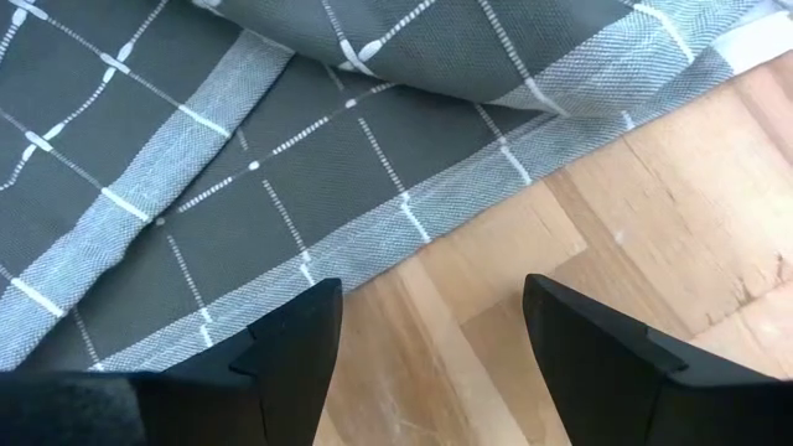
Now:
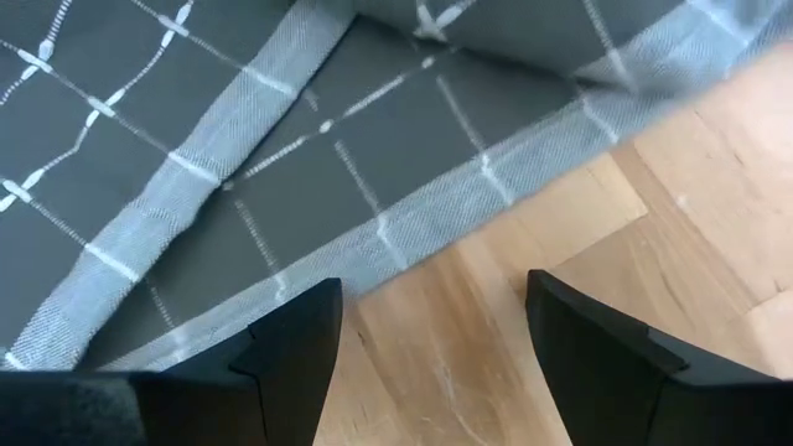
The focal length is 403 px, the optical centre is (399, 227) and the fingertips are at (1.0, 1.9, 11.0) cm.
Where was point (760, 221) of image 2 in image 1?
[692, 256]
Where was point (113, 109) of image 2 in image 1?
[50, 143]
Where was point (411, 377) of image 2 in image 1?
[359, 413]
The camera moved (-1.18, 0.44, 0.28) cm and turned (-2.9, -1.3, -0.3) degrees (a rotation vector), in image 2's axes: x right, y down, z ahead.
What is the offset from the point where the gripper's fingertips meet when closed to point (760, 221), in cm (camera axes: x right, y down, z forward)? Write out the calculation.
In image 1: (692, 256)
Lens distortion: small
With the camera's turn undone = (692, 256) rotated by (2.9, 1.3, 0.3) degrees = (705, 237)
Parallax in x = 705 − 760 = -55 px
Pixels from centre = 705 − 399 = 306 px
Depth = (focal length × move right − pixels from centre × move ahead) ÷ parallax = (403 × (-1.18) − 306 × 0.28) ÷ (-55) = (-475.54 − 85.68) ÷ (-55) = -561.22 ÷ (-55) = 10.2 cm
Right of the camera ≈ 9.3 cm
Down from the camera ≈ -0.2 cm
From the fingertips = (right, down, depth) − fingertips = (9.3, -0.2, 10.2) − (1.0, 1.9, 11.0) = (8.3, -2.1, -0.8) cm
Would closing now pinch that exact spot? no
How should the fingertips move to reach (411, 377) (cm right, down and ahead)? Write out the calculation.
In image 1: (359, 413)
Lens distortion: small
With the camera's turn undone = (359, 413) rotated by (2.9, 1.3, 0.3) degrees = (368, 388)
Parallax in x = 368 − 411 = -43 px
Pixels from centre = 368 − 399 = -31 px
Depth = (focal length × move right − pixels from centre × move ahead) ÷ parallax = (403 × (-1.18) − (-31) × 0.28) ÷ (-43) = (-475.54 − (-8.68)) ÷ (-43) = -466.86 ÷ (-43) = 10.9 cm
Right of the camera = (x − centre x) × depth ÷ focal length = (411 − 399) × 10.9 ÷ 403 = 0.3 cm
Down from the camera = (y − centre y) × depth ÷ focal length = (377 − 227) × 10.9 ÷ 403 = 4.1 cm
From the fingertips = (right, down, depth) − fingertips = (0.3, 4.1, 10.9) − (1.0, 1.9, 11.0) = (-0.7, 2.2, -0.1) cm
Would closing now pinch that exact spot? no
